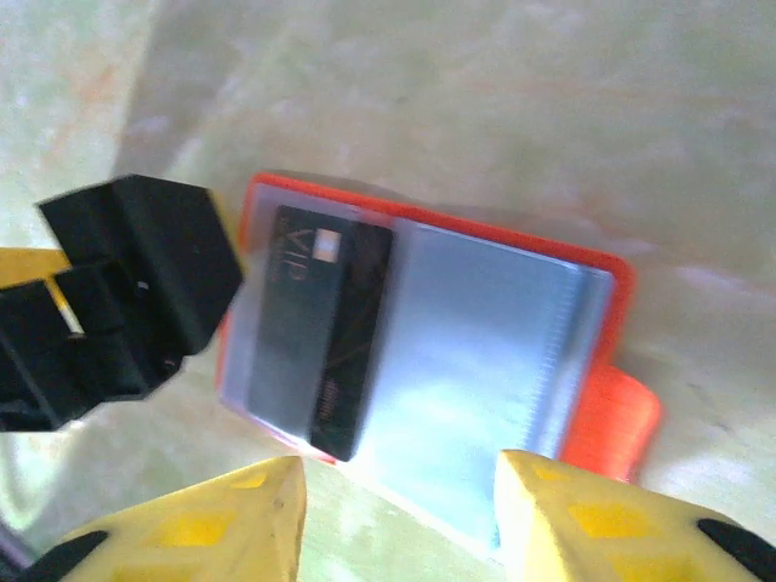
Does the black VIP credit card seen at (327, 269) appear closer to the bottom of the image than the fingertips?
No.
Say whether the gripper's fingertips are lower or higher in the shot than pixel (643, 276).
Lower.
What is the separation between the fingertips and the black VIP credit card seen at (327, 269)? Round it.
About 0.10 metres.
